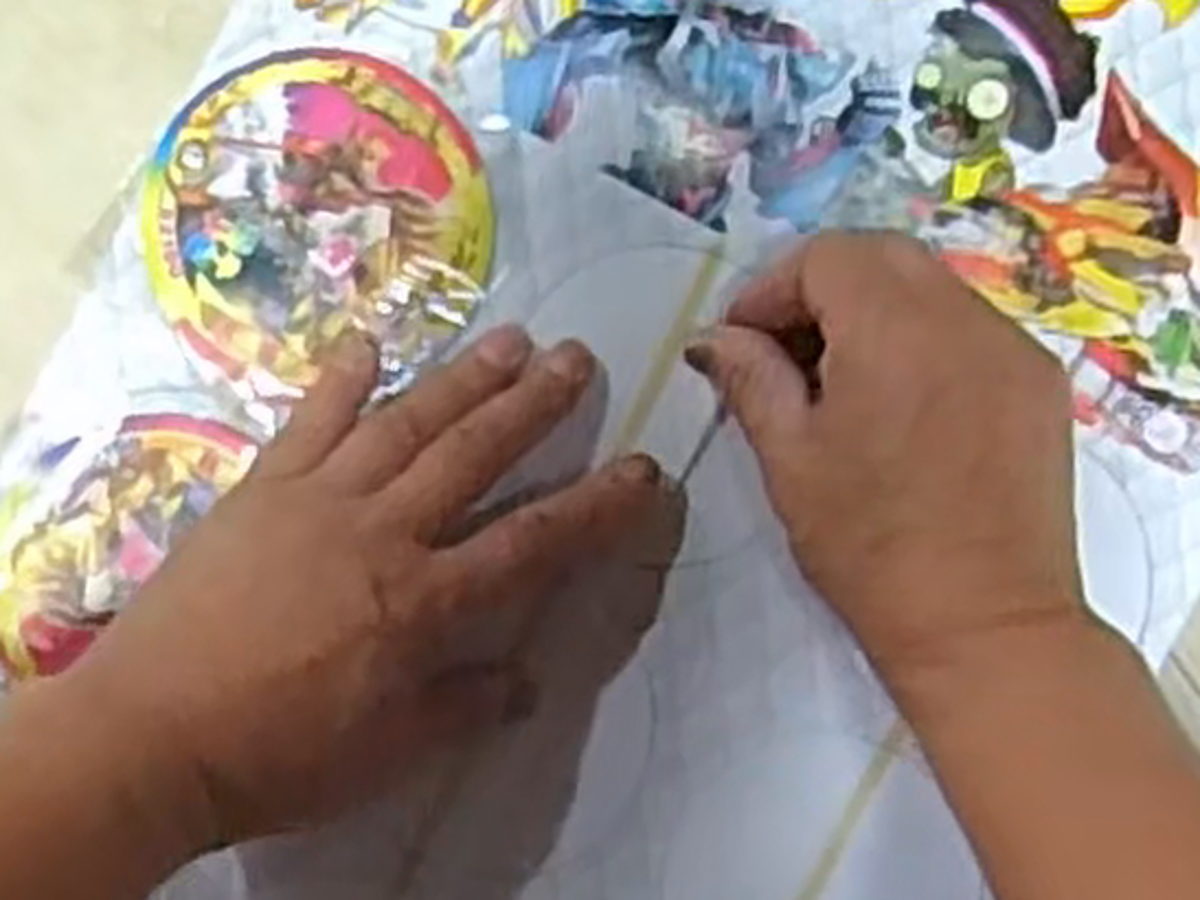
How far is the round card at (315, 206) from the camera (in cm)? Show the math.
Endpoints: (278, 52), (278, 411)
Real size ~ 10.1 cm
Size in the image = 411 - 52 = 359 px
Focal length ~ 1650 px
Depth = focal length * real size / size in the image = 1650 * 10.1 / 359 = 46.4 cm
